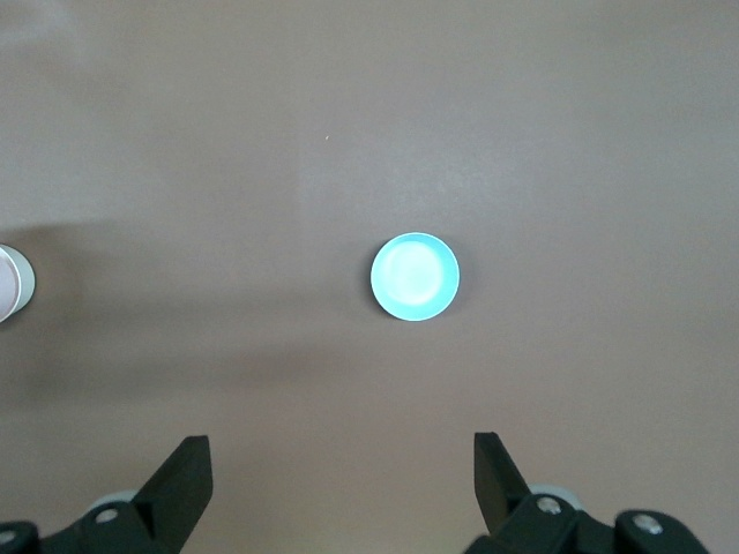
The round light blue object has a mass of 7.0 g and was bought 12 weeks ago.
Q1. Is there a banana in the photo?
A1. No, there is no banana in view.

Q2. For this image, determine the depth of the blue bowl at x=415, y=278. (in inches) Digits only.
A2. 25.4

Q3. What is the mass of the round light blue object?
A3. 7.0 g

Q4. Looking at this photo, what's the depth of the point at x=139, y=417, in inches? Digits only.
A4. 26.2

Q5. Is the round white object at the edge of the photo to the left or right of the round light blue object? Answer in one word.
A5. Left

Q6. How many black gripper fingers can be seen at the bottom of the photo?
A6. Two fingers

